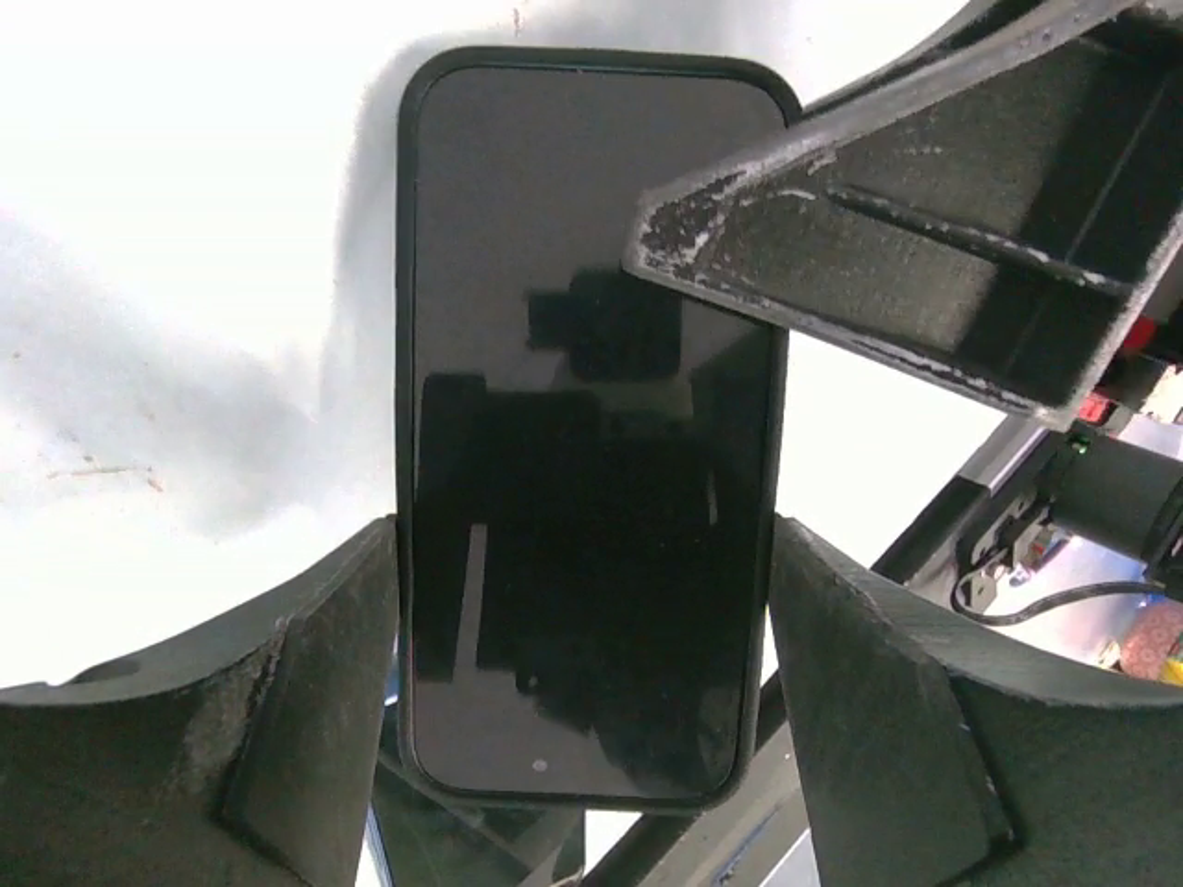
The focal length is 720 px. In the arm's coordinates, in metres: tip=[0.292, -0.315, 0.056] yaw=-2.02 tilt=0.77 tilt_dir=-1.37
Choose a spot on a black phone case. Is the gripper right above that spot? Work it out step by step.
Black phone case: at (474, 56)
Where the gripper would land: (589, 534)
Gap right in the picture ≈ -0.005 m
Gap up in the picture ≈ 0.089 m
Picture right, in the arm's axes = (cos(yaw), sin(yaw)) = (cos(-2.02), sin(-2.02)) = (-0.434, -0.901)
Picture up, in the arm's axes = (-sin(yaw), cos(yaw)) = (0.901, -0.434)
Move = gap right × picture right + gap up × picture up = -0.005 × (-0.434, -0.901) + 0.089 × (0.901, -0.434) = (0.082, -0.034) m
Target = tip + move = (0.292, -0.315) + (0.082, -0.034) = (0.374, -0.349) m
Distance to move = √(0.082² + (-0.034)²) = 0.089 m
Lined up (within 0.02 m)? 0.089 ≥ 0.02, so no
